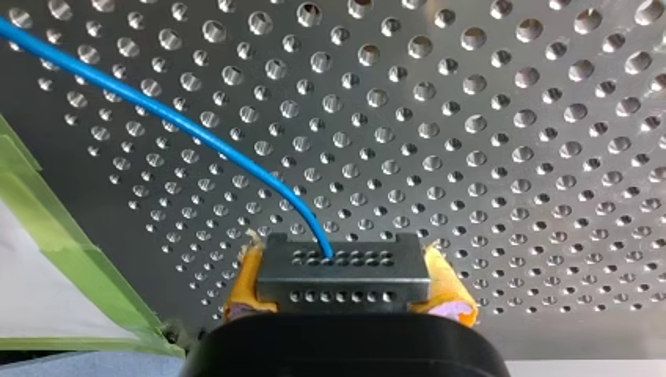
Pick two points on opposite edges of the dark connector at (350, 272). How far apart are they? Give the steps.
Physical size ≈ 4.1 cm
Edge pixels: (258, 272), (426, 272)
Apparent size = 426 − 258 = 168 px
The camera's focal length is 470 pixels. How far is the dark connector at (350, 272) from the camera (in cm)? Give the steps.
Distance from the camera = focal length × physical size / apparent size = 470 × 4.1 / 168 = 11.5 cm
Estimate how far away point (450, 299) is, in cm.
11.4
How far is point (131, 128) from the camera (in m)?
0.236
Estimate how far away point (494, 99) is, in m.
0.201
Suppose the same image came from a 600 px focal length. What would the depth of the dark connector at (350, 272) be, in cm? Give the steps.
Distance from the camera = focal length × physical size / apparent size = 600 × 4.1 / 168 = 14.6 cm
